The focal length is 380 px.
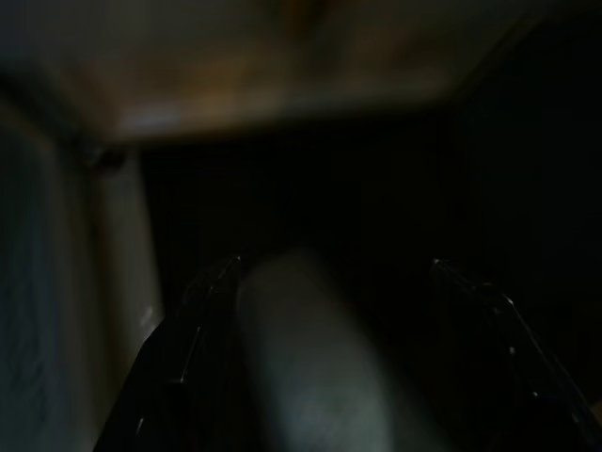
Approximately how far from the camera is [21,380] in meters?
0.367

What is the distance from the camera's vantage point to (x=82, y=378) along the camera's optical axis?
43.7 cm

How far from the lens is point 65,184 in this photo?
1.616 feet

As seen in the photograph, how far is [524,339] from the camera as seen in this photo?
73mm

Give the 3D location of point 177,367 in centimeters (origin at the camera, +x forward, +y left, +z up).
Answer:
(6.9, 2.3, -2.5)

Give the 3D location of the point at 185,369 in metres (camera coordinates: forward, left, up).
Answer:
(0.069, 0.021, -0.026)

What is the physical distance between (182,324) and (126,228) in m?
0.484

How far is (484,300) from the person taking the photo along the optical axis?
8.5 cm

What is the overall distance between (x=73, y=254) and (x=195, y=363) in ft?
1.606

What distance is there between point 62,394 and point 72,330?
0.230 ft

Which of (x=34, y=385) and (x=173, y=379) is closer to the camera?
(x=173, y=379)

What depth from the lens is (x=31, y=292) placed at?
40.5 cm

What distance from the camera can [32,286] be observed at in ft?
1.339

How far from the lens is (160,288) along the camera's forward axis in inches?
19.45

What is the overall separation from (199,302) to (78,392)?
0.448 m

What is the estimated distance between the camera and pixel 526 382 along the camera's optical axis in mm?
67

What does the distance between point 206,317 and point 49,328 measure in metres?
0.432

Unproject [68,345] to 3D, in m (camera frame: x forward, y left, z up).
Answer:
(0.431, 0.266, -0.134)

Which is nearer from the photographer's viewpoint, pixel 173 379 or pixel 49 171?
pixel 173 379

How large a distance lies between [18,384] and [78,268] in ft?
0.497
